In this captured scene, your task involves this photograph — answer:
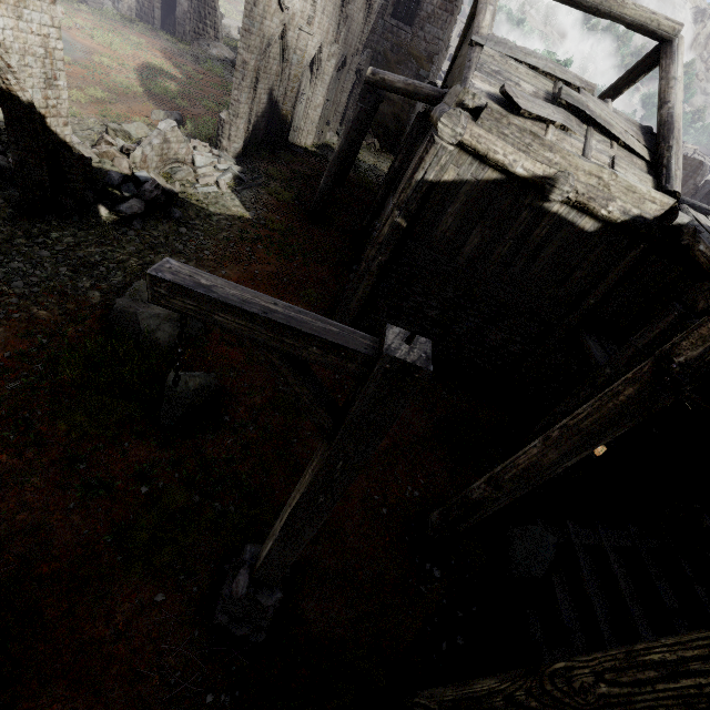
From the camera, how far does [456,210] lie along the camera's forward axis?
782 cm

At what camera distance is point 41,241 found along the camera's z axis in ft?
25.0

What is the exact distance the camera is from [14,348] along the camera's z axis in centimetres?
591

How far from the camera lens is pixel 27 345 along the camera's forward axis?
6.03 meters

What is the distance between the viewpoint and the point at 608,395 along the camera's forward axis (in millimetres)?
3713

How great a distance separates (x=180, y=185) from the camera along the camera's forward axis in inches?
434

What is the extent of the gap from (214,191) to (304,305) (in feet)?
18.3

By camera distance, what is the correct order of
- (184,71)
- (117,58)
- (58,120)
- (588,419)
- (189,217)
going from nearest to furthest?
(588,419) < (58,120) < (189,217) < (117,58) < (184,71)

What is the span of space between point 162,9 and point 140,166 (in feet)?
103

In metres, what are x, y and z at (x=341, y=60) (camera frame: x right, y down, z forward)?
(-0.75, -16.02, 19.31)

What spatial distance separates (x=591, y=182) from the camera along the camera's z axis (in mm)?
7211

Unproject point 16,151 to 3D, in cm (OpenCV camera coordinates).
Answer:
(-693, -416, 725)

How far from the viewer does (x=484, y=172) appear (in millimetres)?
7359

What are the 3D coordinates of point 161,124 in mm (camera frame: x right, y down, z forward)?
(-5743, -6829, 10531)

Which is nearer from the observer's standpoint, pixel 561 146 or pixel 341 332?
pixel 341 332

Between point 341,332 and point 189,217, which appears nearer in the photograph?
point 341,332

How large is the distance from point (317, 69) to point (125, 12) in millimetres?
21894

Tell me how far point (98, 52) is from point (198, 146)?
12947 millimetres

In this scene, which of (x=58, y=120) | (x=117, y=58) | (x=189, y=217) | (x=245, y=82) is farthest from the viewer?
(x=117, y=58)

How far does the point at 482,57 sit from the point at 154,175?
8.79 m

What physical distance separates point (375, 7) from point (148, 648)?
90.0 feet

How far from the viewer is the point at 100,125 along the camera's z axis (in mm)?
14047

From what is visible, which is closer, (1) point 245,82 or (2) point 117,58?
(1) point 245,82
